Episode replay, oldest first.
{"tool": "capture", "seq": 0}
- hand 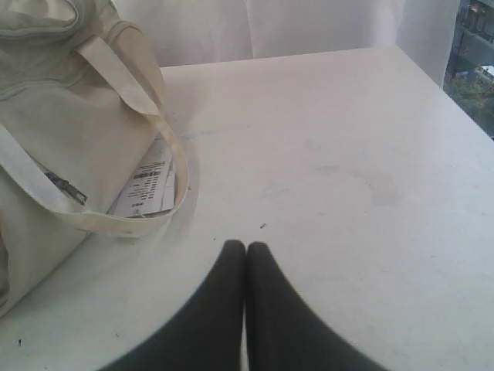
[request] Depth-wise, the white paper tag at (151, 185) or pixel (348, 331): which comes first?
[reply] pixel (348, 331)
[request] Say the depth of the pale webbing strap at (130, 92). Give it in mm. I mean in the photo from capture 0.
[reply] 386
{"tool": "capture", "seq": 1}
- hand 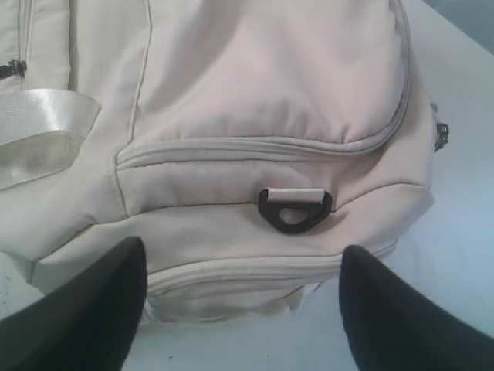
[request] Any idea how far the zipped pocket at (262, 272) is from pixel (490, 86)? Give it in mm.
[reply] 507
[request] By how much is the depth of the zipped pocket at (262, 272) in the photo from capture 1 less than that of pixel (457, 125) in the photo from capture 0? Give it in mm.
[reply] 198
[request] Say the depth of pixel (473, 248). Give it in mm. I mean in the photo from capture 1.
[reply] 461
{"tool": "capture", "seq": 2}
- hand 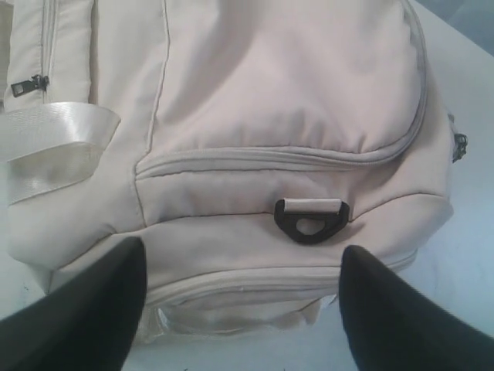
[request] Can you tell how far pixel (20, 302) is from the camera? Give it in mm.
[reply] 322
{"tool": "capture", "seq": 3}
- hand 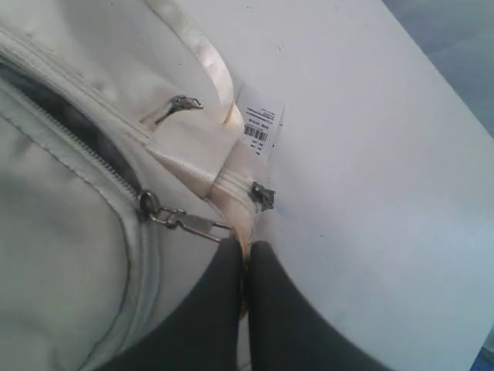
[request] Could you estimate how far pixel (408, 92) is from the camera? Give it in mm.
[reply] 431
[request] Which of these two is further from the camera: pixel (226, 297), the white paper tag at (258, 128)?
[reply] white paper tag at (258, 128)
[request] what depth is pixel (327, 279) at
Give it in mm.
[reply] 388
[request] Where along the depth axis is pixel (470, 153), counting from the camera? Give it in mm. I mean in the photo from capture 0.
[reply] 396
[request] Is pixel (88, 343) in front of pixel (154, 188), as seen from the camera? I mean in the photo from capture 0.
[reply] yes
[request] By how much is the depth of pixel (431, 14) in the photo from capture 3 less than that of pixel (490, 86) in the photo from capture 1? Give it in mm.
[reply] 137
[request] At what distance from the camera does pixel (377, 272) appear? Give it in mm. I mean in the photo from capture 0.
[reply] 293
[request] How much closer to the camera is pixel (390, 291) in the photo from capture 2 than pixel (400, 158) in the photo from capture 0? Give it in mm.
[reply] 314
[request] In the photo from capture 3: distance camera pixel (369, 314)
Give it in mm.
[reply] 404
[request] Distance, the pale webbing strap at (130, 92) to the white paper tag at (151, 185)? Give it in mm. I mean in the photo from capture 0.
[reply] 101
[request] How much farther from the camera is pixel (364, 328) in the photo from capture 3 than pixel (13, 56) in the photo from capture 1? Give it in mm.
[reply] 61
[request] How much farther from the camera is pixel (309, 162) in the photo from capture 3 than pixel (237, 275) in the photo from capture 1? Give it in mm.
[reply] 137
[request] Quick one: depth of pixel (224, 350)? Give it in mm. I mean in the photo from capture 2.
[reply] 346
